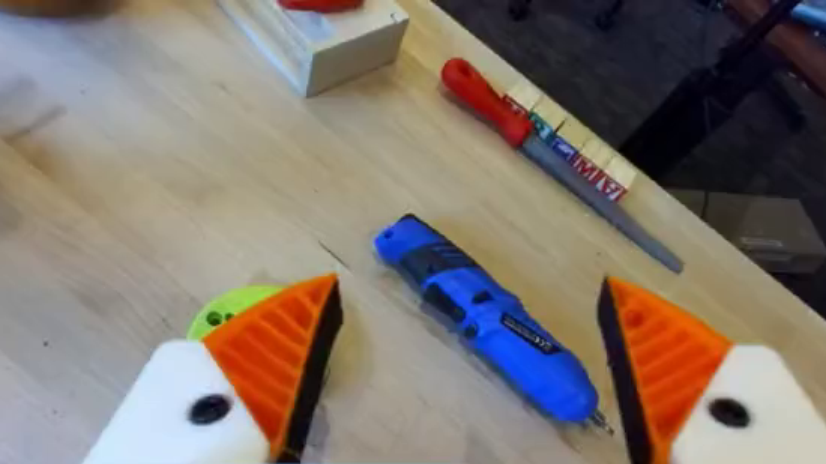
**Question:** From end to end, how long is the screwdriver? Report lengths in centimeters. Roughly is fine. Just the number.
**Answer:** 23

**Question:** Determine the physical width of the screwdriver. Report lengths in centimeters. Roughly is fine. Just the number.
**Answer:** 5

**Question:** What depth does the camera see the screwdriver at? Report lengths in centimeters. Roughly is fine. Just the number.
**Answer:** 40

